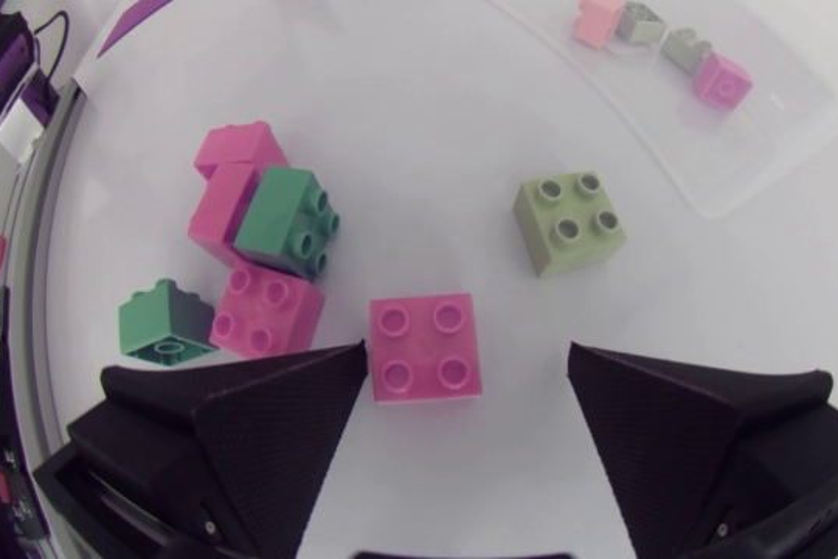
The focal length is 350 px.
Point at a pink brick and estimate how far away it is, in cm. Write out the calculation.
Position in the image: (421, 328)
Endpoints: (372, 352), (476, 344)
Size in the image = √((476 - 372)² + (352 - 344)²) = 104 px
Physical size ≈ 3.1 cm
Depth = focal length · physical size / size in the image = 350 · 3.1 / 104 = 10.4 cm
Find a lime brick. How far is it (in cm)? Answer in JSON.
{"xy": [564, 210], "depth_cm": 12.0}
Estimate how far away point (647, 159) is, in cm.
15.8
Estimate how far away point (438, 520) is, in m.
0.095
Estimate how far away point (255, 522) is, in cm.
4.3
